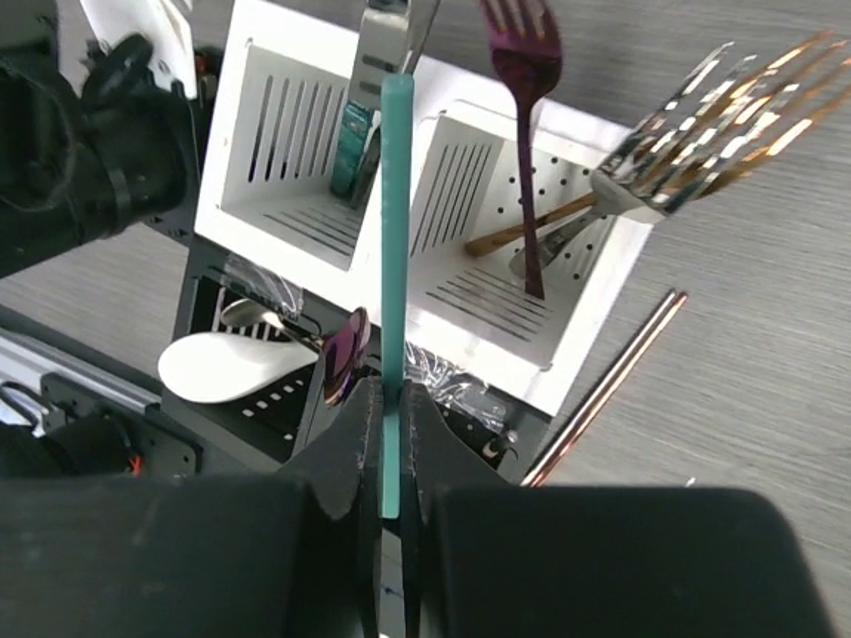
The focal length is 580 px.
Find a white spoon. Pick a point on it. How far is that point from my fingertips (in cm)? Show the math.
Where the fingertips would meet: pixel (393, 393), depth ≈ 14.9 cm
White spoon: pixel (210, 367), depth ≈ 29.9 cm
Forward = object depth − fingertip depth = 29.9 − 14.9 = 15.0 cm
Right of the fingertips ≈ -9.7 cm
Down from the fingertips ≈ 0.5 cm
Straight-line distance = √(forward² + right² + down²) = √(15.0² + (-9.7)² + 0.5²) = 17.9 cm
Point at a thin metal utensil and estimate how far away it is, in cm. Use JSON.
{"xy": [566, 438], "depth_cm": 35.9}
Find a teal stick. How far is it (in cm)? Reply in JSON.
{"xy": [397, 86], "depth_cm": 7.4}
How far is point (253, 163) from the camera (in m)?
0.272
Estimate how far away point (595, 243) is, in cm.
32.2
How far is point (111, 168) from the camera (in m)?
0.242
